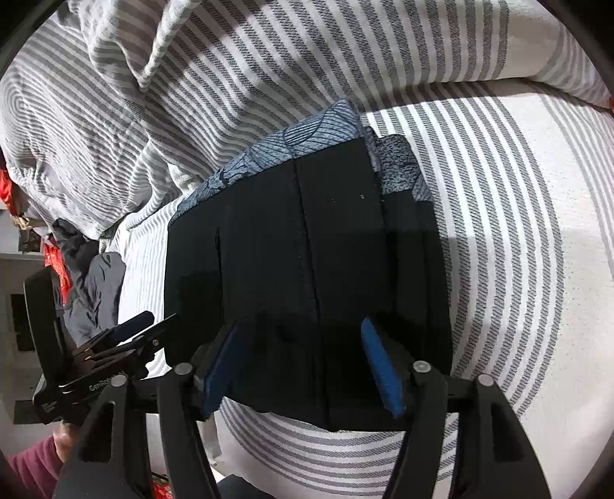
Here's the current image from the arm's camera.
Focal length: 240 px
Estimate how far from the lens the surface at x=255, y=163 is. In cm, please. 15.0 centimeters, roughly.
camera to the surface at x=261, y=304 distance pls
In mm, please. It's 139 millimeters away.
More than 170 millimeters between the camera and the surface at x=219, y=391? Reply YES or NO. NO
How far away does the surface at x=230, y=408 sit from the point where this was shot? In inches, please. Depth: 9.1 inches.
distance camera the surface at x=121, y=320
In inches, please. About 16.6 inches from the camera.
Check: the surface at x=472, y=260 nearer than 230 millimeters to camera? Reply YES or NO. YES
